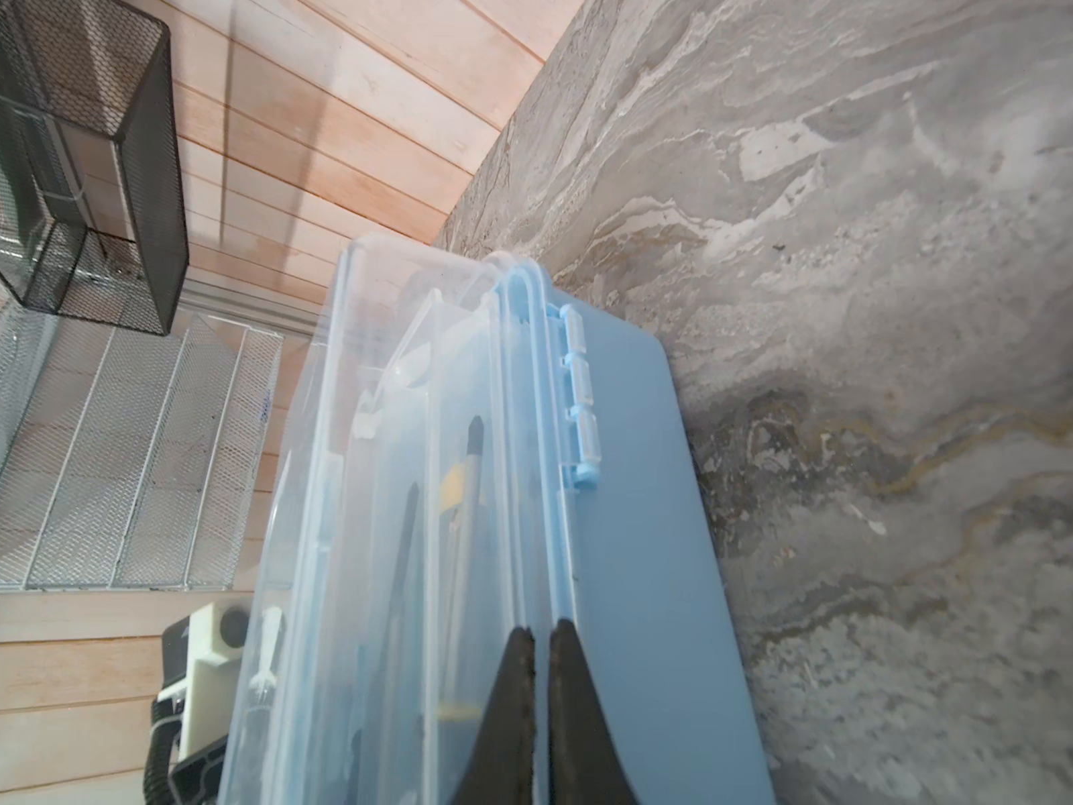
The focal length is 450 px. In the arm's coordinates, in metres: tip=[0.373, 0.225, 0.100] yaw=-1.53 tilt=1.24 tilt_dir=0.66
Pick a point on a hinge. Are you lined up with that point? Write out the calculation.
Hinge: at (581, 404)
Going straight down, the gripper lands at: (770, 636)
Gap right in the image ≈ 0.001 m
Gap up in the image ≈ 0.056 m
Image right, in the arm's axes = (cos(yaw), sin(yaw)) = (cos(-1.53), sin(-1.53)) = (0.041, -0.999)
Image up, in the arm's axes = (-sin(yaw), cos(yaw)) = (0.999, 0.041)
Move = gap right × image right + gap up × image up = 0.001 × (0.041, -0.999) + 0.056 × (0.999, 0.041) = (0.056, 0.001) m
Goal = tip + move = (0.373, 0.225) + (0.056, 0.001) = (0.429, 0.226) m
Length of the move = √(0.056² + 0.001²) = 0.056 m
Lined up (within 0.02 m)? 0.056 ≥ 0.02, so no
